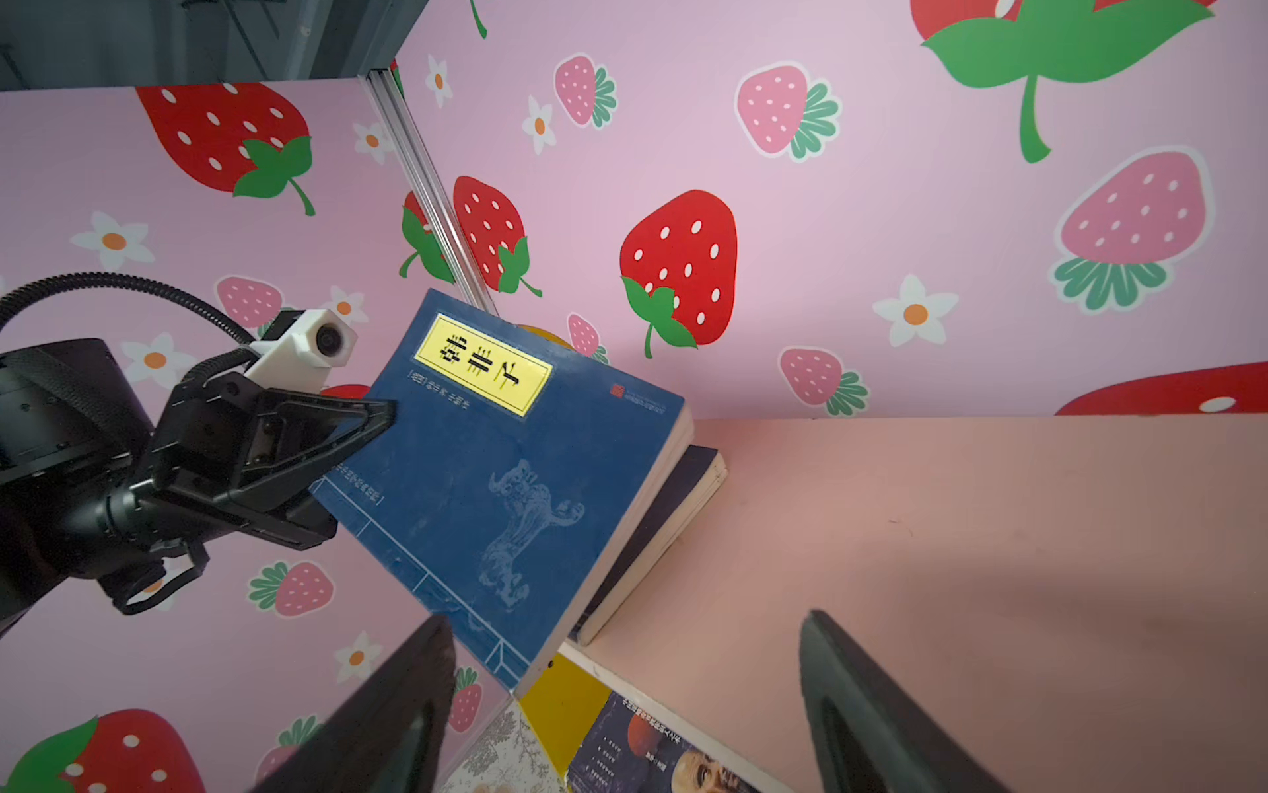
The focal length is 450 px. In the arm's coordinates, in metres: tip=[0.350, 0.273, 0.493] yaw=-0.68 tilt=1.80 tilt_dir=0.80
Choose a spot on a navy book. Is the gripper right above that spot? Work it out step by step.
Navy book: pixel (495, 499)
Where the gripper would land: below the image
Gap right in the image ≈ -0.062 m
Gap up in the image ≈ 0.109 m
Image right, in the arm's axes = (cos(yaw), sin(yaw)) = (cos(-0.68), sin(-0.68)) = (0.778, -0.629)
Image up, in the arm's axes = (-sin(yaw), cos(yaw)) = (0.629, 0.778)
Move = gap right × image right + gap up × image up = -0.062 × (0.778, -0.629) + 0.109 × (0.629, 0.778) = (0.020, 0.124) m
New position = tip + move = (0.350, 0.273) + (0.020, 0.124) = (0.370, 0.397) m
Distance to move = √(0.020² + 0.124²) = 0.126 m
Lined up (within 0.02 m)? 0.126 ≥ 0.02, so no
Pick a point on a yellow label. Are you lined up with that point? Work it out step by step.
Yellow label: pixel (469, 356)
Where the gripper would land: below the image
Gap right in the image ≈ -0.072 m
Gap up in the image ≈ 0.172 m
Image right, in the arm's axes = (cos(yaw), sin(yaw)) = (cos(-0.68), sin(-0.68)) = (0.778, -0.629)
Image up, in the arm's axes = (-sin(yaw), cos(yaw)) = (0.629, 0.778)
Move = gap right × image right + gap up × image up = -0.072 × (0.778, -0.629) + 0.172 × (0.629, 0.778) = (0.052, 0.179) m
New position = tip + move = (0.350, 0.273) + (0.052, 0.179) = (0.402, 0.452) m
Distance to move = √(0.052² + 0.179²) = 0.186 m
Lined up (within 0.02 m)? 0.186 ≥ 0.02, so no
